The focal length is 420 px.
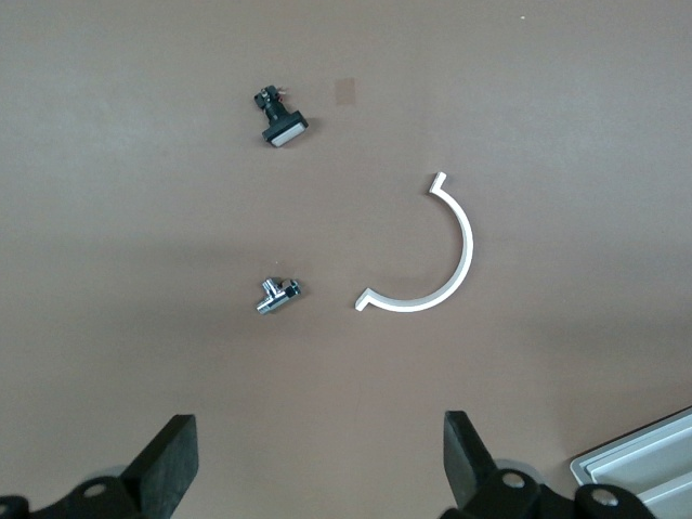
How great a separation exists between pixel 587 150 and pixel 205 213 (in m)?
0.470

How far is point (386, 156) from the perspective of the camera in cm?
50.6

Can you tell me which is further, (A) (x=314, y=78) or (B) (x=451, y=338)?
(B) (x=451, y=338)

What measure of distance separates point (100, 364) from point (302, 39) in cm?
50.2

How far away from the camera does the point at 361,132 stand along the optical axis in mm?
502

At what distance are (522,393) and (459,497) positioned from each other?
475 mm

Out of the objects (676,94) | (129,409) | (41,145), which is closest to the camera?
(676,94)

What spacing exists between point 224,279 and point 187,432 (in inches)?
16.38

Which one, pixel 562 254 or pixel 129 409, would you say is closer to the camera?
pixel 562 254

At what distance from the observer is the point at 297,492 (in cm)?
59.5

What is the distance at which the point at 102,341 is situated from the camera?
1.871 feet

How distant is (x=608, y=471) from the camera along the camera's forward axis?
53.5 cm

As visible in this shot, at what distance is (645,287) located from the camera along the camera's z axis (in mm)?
515

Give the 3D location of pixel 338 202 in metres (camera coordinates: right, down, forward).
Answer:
(-0.009, -0.071, 0.519)

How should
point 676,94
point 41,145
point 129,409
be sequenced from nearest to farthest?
point 676,94
point 41,145
point 129,409

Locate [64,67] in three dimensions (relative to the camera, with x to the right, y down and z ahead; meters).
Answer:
(-0.340, -0.232, 0.508)

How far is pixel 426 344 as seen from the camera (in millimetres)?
545

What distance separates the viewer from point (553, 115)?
487mm

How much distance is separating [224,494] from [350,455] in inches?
7.70

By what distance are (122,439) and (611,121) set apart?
0.763 m

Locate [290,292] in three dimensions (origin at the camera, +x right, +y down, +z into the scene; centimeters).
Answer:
(-6.9, 4.1, 52.7)

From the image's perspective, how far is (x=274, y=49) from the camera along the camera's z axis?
0.491 metres
